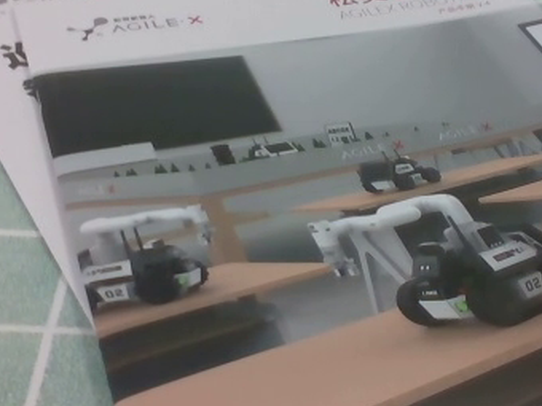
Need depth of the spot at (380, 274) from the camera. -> about 29.3 centimeters
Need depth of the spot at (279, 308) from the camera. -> about 28.4 centimeters
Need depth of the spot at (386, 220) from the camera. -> about 31.2 centimeters
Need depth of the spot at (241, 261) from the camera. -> about 29.9 centimeters
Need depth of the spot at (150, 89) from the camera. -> about 37.3 centimeters
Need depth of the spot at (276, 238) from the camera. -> about 30.7 centimeters
